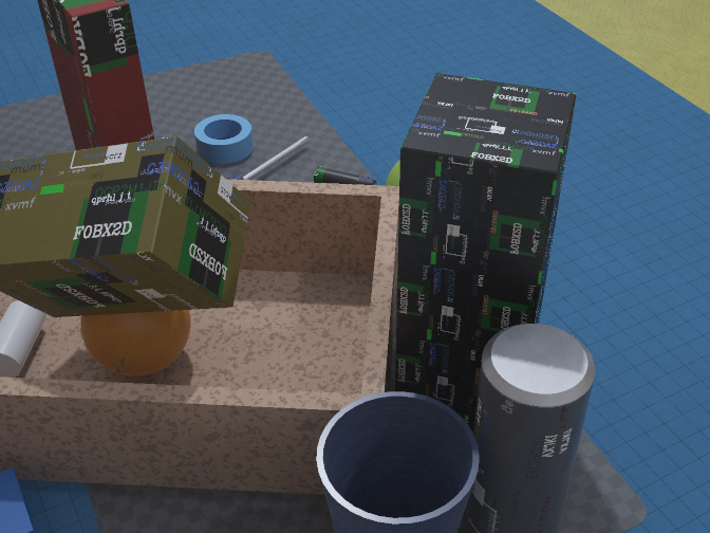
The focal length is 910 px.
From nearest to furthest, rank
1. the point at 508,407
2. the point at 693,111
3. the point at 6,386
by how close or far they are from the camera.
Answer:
the point at 508,407
the point at 6,386
the point at 693,111

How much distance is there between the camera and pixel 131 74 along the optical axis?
64.1 cm

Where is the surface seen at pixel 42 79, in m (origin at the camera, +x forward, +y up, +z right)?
(0.890, 0.179, -0.298)

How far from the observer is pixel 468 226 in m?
0.438

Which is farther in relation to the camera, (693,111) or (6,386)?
(693,111)

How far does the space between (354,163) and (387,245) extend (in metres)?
0.215

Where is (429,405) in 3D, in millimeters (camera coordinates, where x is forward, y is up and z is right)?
(459, -70, 38)

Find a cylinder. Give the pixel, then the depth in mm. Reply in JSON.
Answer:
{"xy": [13, 341], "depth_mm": 589}

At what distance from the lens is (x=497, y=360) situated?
0.422 m

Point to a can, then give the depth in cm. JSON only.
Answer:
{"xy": [527, 428], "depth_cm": 41.7}

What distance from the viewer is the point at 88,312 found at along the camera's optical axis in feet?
1.808

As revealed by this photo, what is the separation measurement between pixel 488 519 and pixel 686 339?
0.226 m

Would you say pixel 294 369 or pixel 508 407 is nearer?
pixel 508 407

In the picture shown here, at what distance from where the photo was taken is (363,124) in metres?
0.826

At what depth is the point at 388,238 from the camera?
58.4 centimetres

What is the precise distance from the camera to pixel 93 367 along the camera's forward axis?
60.2 cm

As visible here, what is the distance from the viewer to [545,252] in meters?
0.434

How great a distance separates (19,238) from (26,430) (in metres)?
0.106

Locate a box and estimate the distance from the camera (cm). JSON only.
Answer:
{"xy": [109, 231], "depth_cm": 46.9}

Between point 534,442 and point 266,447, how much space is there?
155 mm
